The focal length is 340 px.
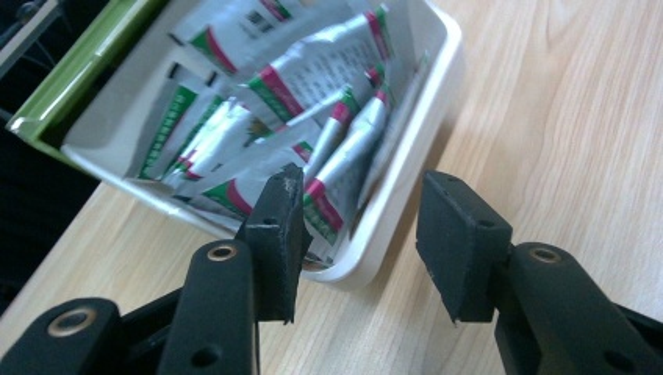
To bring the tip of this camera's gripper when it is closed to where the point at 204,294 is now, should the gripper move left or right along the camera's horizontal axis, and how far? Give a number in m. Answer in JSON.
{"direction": "left", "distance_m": 0.032}

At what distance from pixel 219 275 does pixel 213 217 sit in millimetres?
108

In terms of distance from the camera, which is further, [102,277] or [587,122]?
[102,277]

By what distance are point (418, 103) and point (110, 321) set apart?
0.13 m

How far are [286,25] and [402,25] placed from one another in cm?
6.1

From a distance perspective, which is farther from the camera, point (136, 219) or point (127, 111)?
point (136, 219)

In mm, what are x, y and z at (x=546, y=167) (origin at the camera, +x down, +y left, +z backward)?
(-9, -100, -157)

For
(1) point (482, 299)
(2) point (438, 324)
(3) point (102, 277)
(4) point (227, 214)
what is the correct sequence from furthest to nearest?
(3) point (102, 277)
(4) point (227, 214)
(2) point (438, 324)
(1) point (482, 299)

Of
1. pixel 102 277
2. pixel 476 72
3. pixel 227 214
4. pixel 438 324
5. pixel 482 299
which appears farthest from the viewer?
pixel 102 277

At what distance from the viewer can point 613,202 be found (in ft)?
0.45

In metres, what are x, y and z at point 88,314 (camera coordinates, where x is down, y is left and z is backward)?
(0.021, 0.040, -0.056)

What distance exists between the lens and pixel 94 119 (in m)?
0.18

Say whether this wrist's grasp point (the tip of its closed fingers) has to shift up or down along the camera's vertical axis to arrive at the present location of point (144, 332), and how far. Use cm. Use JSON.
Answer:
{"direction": "down", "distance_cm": 2.0}

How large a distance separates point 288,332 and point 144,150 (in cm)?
13.0

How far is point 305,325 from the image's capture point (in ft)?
0.60

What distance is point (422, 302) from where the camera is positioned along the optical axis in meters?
0.16

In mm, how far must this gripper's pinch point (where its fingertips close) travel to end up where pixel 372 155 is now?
38

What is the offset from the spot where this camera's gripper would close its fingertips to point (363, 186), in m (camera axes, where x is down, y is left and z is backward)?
(-0.008, -0.004, -0.034)

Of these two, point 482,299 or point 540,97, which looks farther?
point 540,97

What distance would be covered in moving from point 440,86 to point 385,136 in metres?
0.03

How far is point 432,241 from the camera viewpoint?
0.10m

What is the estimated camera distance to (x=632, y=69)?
0.520 feet

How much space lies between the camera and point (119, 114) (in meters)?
0.18

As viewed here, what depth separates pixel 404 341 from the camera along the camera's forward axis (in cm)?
15.3

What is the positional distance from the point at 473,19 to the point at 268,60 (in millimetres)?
146

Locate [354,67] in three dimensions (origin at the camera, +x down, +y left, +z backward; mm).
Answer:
(-56, -11, -160)

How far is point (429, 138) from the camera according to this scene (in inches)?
5.90
